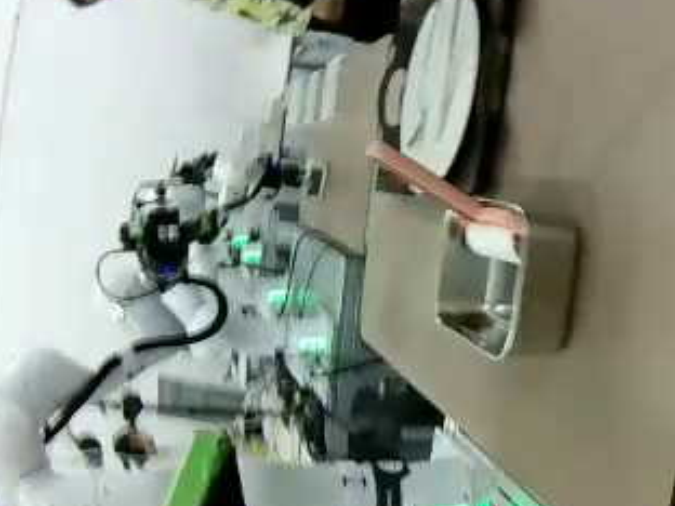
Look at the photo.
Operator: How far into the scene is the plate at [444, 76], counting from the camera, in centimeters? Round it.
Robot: 92 centimeters
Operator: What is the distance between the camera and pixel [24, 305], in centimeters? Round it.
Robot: 482 centimeters
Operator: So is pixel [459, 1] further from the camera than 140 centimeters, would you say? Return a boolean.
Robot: False
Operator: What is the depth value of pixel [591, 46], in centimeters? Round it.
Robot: 62 centimeters
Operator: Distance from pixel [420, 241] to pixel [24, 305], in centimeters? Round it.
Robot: 439 centimeters
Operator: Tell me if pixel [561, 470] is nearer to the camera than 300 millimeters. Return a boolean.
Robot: False
